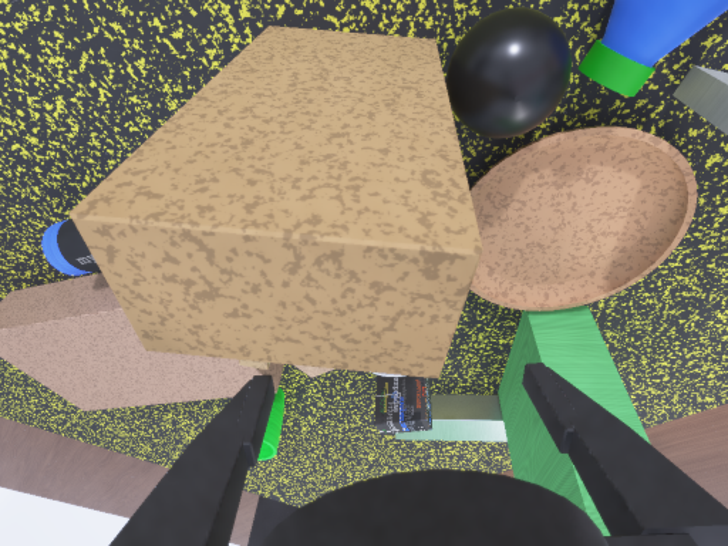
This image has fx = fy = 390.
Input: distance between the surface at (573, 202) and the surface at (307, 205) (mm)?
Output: 234 mm
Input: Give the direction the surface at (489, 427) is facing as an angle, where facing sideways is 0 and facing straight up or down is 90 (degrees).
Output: 89 degrees
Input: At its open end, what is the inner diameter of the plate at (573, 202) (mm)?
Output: 144 mm
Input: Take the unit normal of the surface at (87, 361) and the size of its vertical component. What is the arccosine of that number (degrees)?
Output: 0 degrees
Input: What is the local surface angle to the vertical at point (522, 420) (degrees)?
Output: 0 degrees
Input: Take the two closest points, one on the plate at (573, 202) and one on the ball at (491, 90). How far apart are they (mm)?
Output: 21 mm
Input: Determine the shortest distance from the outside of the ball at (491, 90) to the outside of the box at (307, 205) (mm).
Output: 6 mm
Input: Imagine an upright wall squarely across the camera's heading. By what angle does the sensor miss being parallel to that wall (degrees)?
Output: 46 degrees
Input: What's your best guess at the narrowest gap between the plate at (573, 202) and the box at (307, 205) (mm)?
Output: 45 mm
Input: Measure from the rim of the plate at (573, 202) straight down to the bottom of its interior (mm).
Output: 12 mm
